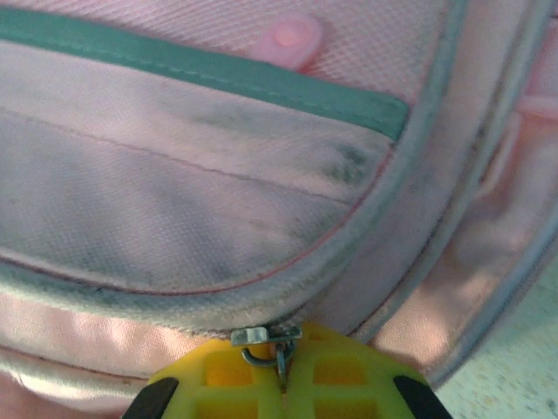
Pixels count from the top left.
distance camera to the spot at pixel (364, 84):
3.3 inches
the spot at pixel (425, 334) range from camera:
4.2 inches
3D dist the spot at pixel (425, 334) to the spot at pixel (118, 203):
3.8 inches
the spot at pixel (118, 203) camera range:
3.1 inches
